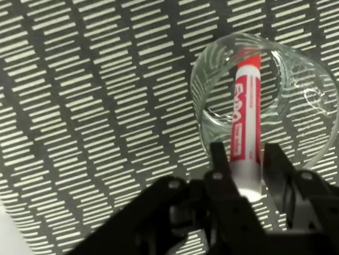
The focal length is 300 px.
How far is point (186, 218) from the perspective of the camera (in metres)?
0.102

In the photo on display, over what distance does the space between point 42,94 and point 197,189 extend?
0.569 feet

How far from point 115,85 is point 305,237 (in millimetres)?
184

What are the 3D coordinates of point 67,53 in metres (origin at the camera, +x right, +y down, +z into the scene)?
(-0.076, -0.055, 0.231)

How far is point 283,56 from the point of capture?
0.758 ft

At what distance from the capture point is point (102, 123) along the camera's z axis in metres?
0.251

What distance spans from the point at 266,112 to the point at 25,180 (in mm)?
217

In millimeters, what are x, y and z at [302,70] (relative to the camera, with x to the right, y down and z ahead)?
(108, -46, 237)

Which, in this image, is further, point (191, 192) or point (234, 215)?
point (191, 192)

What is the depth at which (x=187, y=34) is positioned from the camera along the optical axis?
228 millimetres

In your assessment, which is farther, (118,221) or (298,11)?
(298,11)

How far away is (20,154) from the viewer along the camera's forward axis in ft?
0.853

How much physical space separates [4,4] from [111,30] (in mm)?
74

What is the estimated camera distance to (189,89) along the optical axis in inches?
9.56

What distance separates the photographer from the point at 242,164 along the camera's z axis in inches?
6.37

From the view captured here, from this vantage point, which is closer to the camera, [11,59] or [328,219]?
[328,219]

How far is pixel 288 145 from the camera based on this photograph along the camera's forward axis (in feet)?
0.857

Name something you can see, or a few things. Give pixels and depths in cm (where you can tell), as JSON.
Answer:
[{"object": "marker", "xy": [247, 116], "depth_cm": 17.8}, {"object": "clear glass", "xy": [316, 100]}, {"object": "counter", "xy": [89, 104], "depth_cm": 24.5}]
